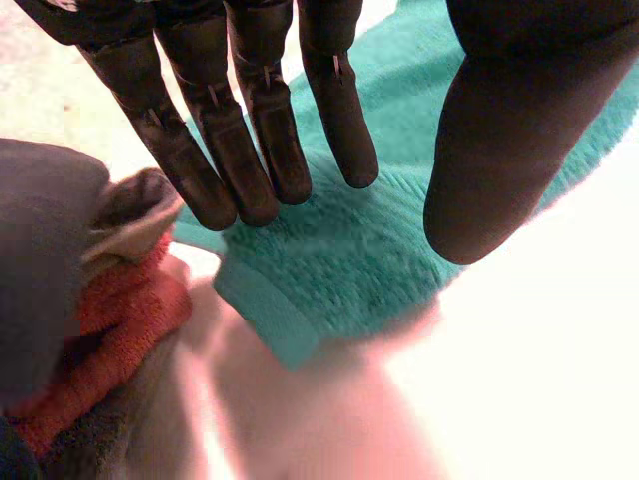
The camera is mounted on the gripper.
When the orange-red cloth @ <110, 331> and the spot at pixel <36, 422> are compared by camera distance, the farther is the orange-red cloth @ <110, 331>.
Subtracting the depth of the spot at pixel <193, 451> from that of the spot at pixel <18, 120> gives thirty-five centimetres.
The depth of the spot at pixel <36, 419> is fourteen centimetres.
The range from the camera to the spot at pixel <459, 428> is sixteen centimetres.
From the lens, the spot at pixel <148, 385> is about seventeen centimetres away.
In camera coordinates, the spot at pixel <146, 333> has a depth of seventeen centimetres.
